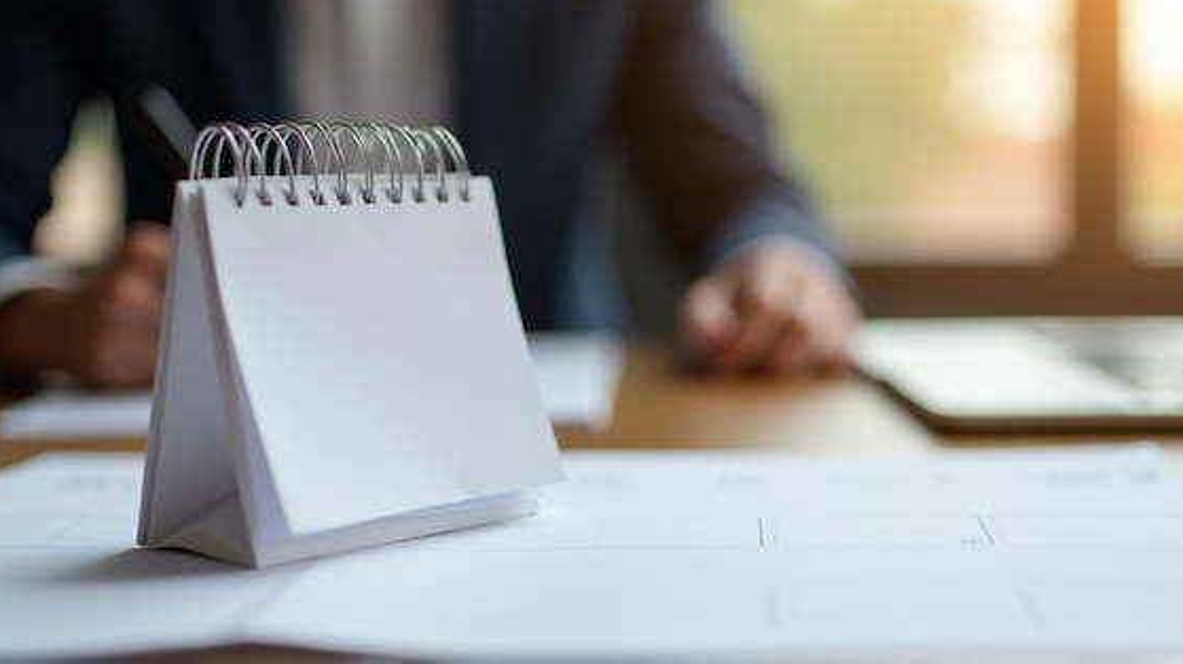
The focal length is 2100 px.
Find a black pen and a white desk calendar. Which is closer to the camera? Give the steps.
Black pen: at (164, 125), depth ~ 97.5 cm
White desk calendar: at (337, 347), depth ~ 75.8 cm
Compare the depths: 75.8 < 97.5
Closer: white desk calendar
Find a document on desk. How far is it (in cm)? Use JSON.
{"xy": [128, 413], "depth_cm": 107.6}
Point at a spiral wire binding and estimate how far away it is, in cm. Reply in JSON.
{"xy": [331, 161], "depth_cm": 79.2}
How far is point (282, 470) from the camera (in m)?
0.72
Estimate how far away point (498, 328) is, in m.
0.79
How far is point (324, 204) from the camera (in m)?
0.77
